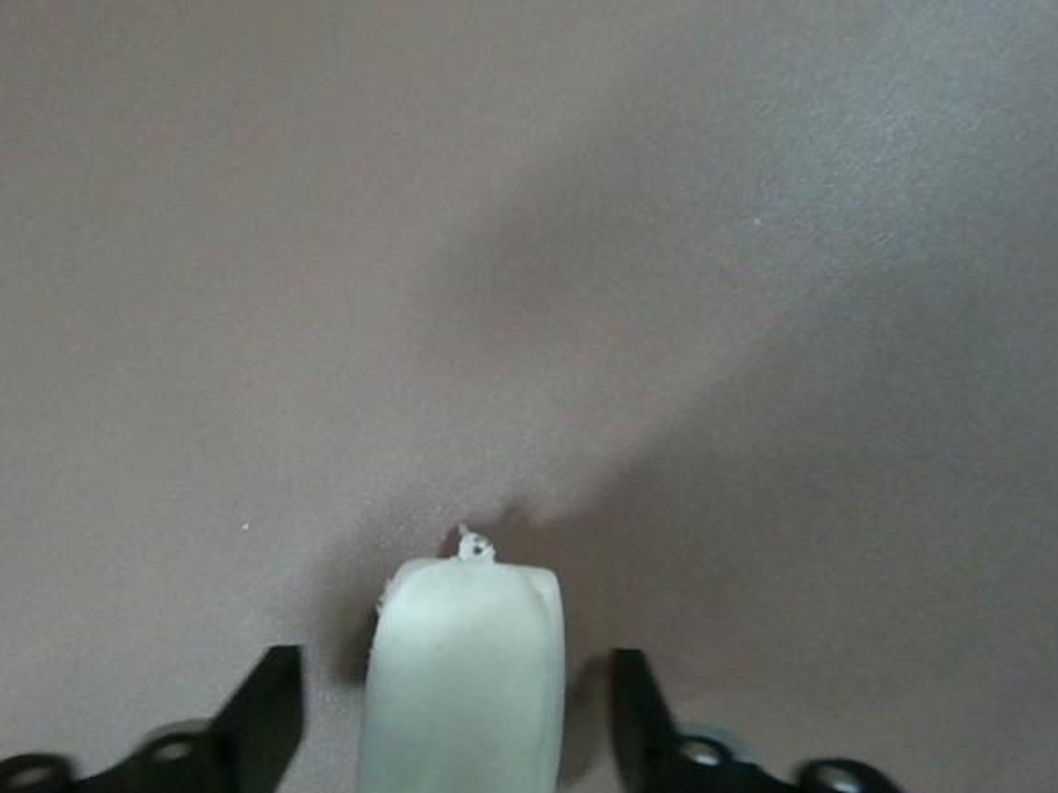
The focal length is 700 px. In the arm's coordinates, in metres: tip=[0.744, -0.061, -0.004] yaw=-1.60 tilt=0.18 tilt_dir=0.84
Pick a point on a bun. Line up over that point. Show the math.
Bun: pixel (463, 709)
Where the gripper would land: (454, 702)
Gap right in the picture: about 0.010 m
Gap up in the picture: about 0.013 m
Picture right, in the arm's axes = (cos(yaw), sin(yaw)) = (cos(-1.60), sin(-1.60)) = (-0.029, -1.000)
Picture up, in the arm's axes = (-sin(yaw), cos(yaw)) = (1.000, -0.029)
Move = gap right * picture right + gap up * picture up = 0.010 * (-0.029, -1.000) + 0.013 * (1.000, -0.029) = (0.013, -0.010) m
Goal = tip + move = (0.744, -0.061) + (0.013, -0.010) = (0.757, -0.071) m
Distance to move = sqrt(0.013^2 + (-0.010)^2) = 0.016 m
Lined up already (within 0.02 m)? 0.016 < 0.02, so yes
